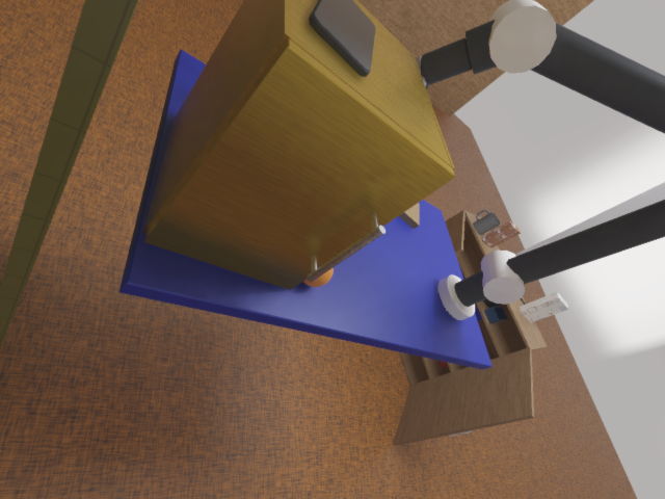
**Question:** Would you say the phone located at column 345, row 31 lies more than 79 centimetres from where the camera is?
**Answer:** no

**Question:** Which of the surface at column 265, row 225 or the surface at column 195, row 392 is the shorter distance from the camera?
**Answer:** the surface at column 265, row 225

**Question:** i need the depth for the surface at column 408, row 369
**Answer:** 215.9 centimetres

**Question:** What depth would a depth sensor at the camera report for the surface at column 370, row 84?
**Answer:** 36.9 centimetres

